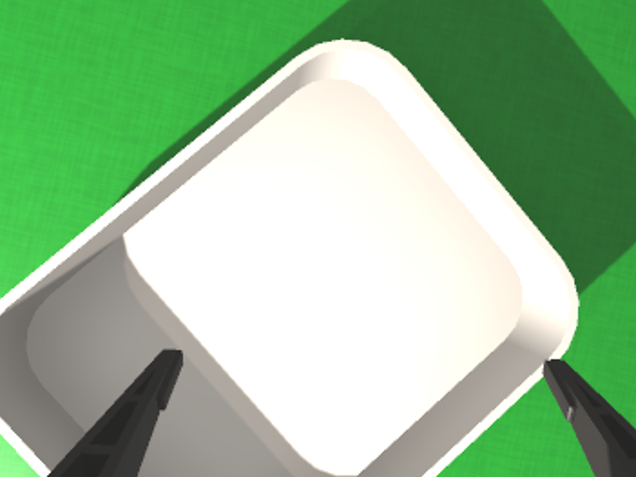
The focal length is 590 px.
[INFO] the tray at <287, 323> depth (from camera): 0.276 m.
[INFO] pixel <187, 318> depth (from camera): 0.272 m.
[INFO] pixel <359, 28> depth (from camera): 0.282 m.
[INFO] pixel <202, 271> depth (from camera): 0.272 m.
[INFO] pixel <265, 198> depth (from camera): 0.275 m.
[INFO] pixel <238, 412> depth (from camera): 0.274 m.
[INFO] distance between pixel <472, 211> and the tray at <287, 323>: 0.104 m.
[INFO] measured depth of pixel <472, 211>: 0.282 m.
